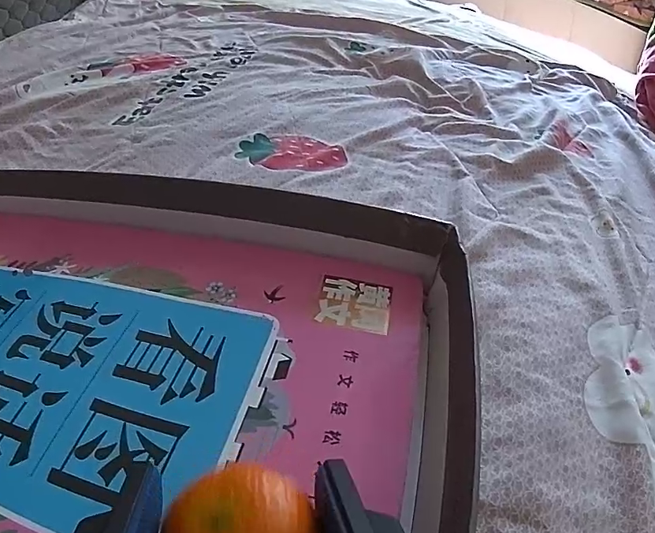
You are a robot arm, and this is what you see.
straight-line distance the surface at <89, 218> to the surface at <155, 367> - 4.8 in
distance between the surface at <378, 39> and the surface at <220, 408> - 23.6 in
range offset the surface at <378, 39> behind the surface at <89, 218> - 14.7 in
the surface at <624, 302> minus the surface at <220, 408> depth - 3.5 in
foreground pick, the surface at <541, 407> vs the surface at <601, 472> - The surface at <601, 472>
